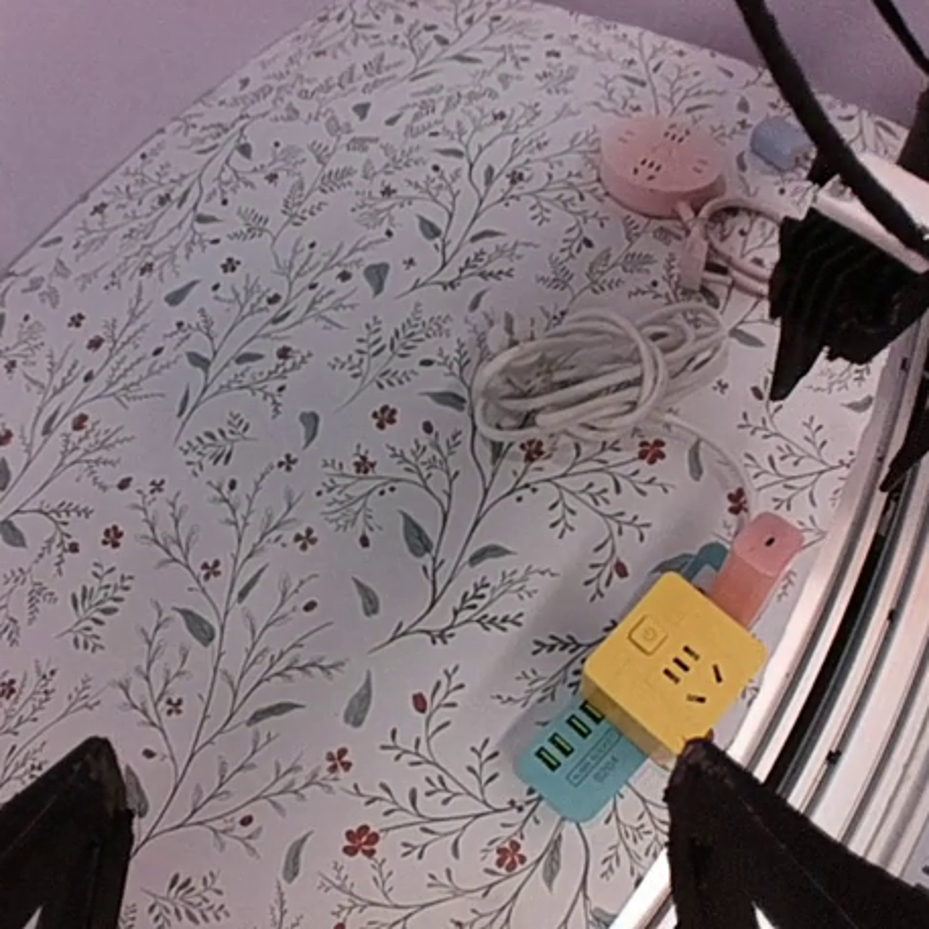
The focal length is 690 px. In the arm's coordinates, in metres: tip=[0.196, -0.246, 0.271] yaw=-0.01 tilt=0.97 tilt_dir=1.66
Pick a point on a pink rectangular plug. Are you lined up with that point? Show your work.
Pink rectangular plug: pixel (769, 543)
Where the gripper would land if lowered vertically: (470, 794)
Error right in the picture ~ 0.145 m
Error up in the picture ~ 0.096 m
Picture right, in the arm's axes = (cos(yaw), sin(yaw)) = (cos(-0.01), sin(-0.01)) = (1.000, -0.010)
Picture up, in the arm's axes = (-sin(yaw), cos(yaw)) = (0.010, 1.000)
Move = error right * picture right + error up * picture up = 0.145 * (1.000, -0.010) + 0.096 * (0.010, 1.000) = (0.146, 0.095) m
Goal = tip + move = (0.196, -0.246) + (0.146, 0.095) = (0.342, -0.151) m
Distance to move = sqrt(0.146**2 + 0.095**2) = 0.174 m
Lined up (within 0.02 m)? 0.174 >= 0.02, so no
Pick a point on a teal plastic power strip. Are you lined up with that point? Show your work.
Teal plastic power strip: pixel (578, 761)
Where the gripper would land if lowered vertically: (470, 794)
Error right in the picture ~ 0.053 m
Error up in the picture ~ 0.013 m
Picture right, in the arm's axes = (cos(yaw), sin(yaw)) = (cos(-0.01), sin(-0.01)) = (1.000, -0.010)
Picture up, in the arm's axes = (-sin(yaw), cos(yaw)) = (0.010, 1.000)
Move = error right * picture right + error up * picture up = 0.053 * (1.000, -0.010) + 0.013 * (0.010, 1.000) = (0.053, 0.012) m
Goal = tip + move = (0.196, -0.246) + (0.053, 0.012) = (0.249, -0.234) m
Distance to move = sqrt(0.053**2 + 0.012**2) = 0.054 m
Lined up (within 0.02 m)? 0.054 >= 0.02, so no
